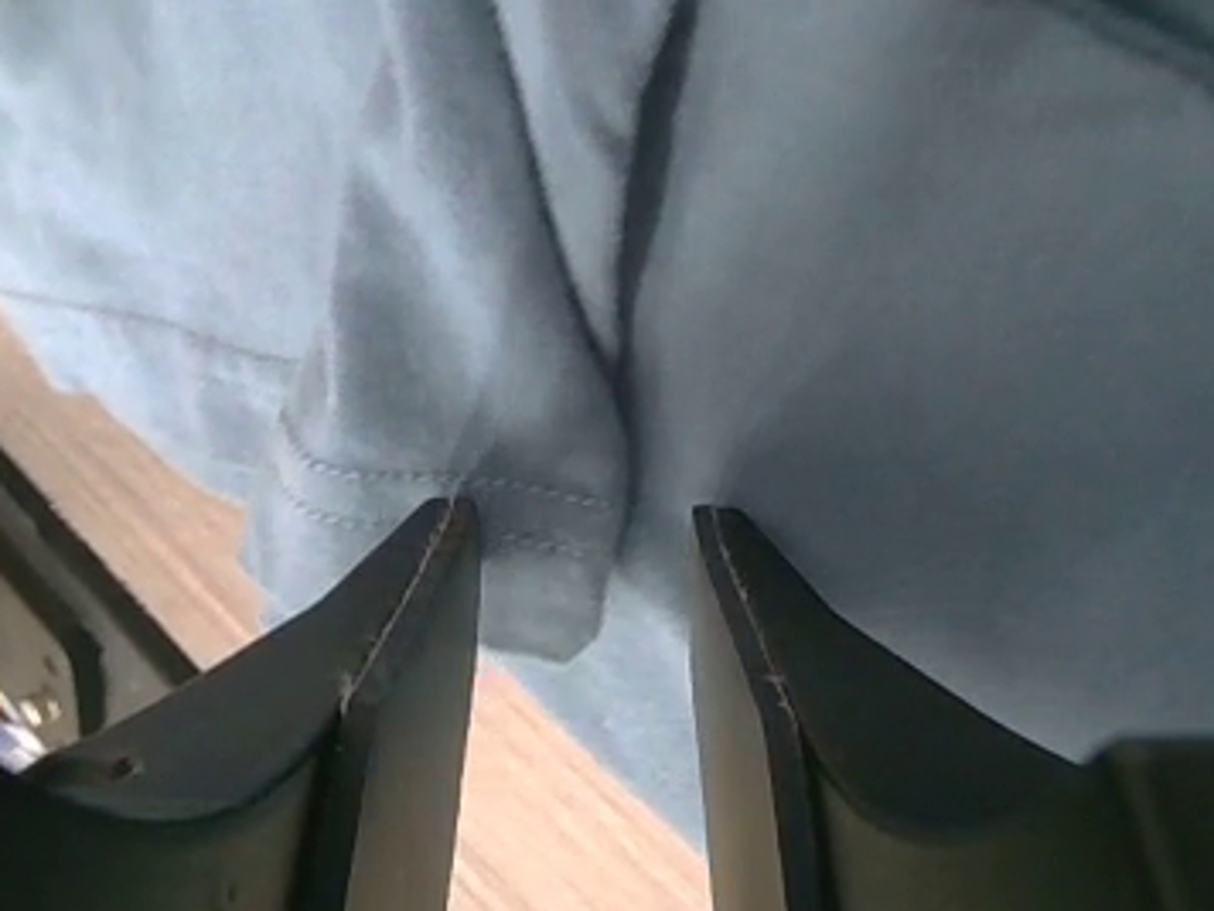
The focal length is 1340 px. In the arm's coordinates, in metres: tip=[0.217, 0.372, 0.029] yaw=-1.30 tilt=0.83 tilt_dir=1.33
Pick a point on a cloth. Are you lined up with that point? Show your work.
Cloth: at (994, 69)
Where the gripper would land if lowered straight down: (577, 528)
Error right in the picture ≈ 0.038 m
Error up in the picture ≈ 0.058 m
Picture right, in the arm's axes = (cos(yaw), sin(yaw)) = (cos(-1.30), sin(-1.30)) = (0.267, -0.964)
Picture up, in the arm's axes = (-sin(yaw), cos(yaw)) = (0.964, 0.267)
Move = error right · picture right + error up · picture up = 0.038 · (0.267, -0.964) + 0.058 · (0.964, 0.267) = (0.066, -0.021) m
New position = tip + move = (0.217, 0.372) + (0.066, -0.021) = (0.283, 0.351) m
Distance to move = √(0.066² + (-0.021)²) = 0.069 m
Lined up (within 0.02 m)? 0.069 ≥ 0.02, so no
